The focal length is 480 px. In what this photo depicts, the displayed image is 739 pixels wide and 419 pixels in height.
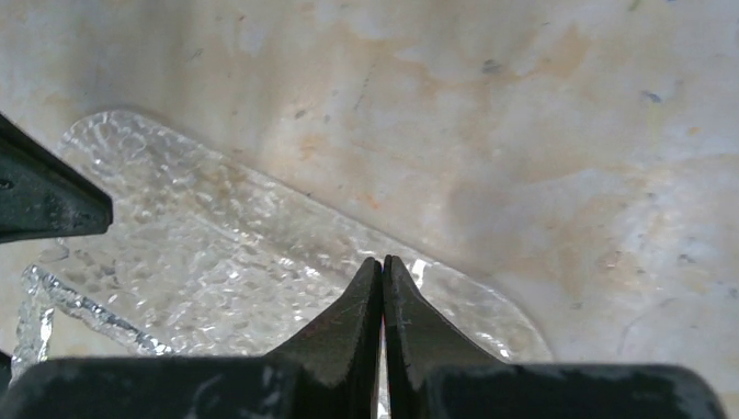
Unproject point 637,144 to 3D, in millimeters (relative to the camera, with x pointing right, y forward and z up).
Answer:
(99, 168, 24)

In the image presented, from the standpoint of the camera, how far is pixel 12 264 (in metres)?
0.307

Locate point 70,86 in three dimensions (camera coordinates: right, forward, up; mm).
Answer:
(-160, 260, 66)

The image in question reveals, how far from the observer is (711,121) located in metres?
0.158

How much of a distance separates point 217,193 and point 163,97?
0.182ft

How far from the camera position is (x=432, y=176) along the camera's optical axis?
0.651ft

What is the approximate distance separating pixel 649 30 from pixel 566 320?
0.375 ft

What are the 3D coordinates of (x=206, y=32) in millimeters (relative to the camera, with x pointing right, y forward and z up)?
(-76, 224, 83)

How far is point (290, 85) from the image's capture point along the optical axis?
0.702 ft

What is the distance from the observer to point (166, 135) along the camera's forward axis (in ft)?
0.794

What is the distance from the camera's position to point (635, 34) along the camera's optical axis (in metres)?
0.161

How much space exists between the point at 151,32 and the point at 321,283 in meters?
0.148

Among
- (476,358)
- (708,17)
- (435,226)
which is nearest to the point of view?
(476,358)

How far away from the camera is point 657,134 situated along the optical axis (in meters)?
0.165

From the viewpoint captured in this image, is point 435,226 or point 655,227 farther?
point 435,226

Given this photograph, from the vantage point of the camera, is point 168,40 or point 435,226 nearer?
point 435,226

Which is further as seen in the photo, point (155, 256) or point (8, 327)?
point (8, 327)

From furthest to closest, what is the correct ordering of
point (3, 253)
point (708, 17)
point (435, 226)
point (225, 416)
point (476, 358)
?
point (3, 253) → point (435, 226) → point (708, 17) → point (476, 358) → point (225, 416)

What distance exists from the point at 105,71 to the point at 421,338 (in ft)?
0.785

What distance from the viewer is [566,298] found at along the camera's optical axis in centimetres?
18.8

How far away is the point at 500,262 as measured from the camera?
195 mm

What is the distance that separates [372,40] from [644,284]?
14.6cm

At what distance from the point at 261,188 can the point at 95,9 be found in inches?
5.02
